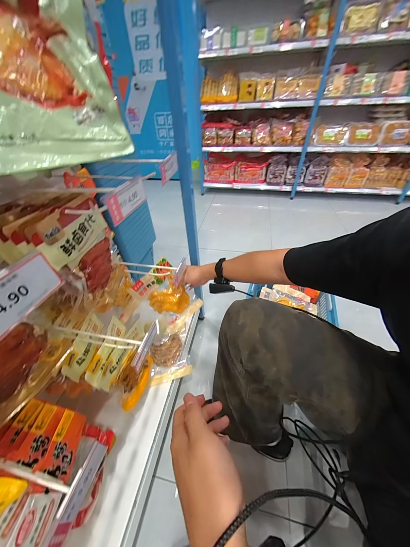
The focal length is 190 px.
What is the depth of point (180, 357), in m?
0.700
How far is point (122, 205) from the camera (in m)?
0.290
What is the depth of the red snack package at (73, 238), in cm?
38.2
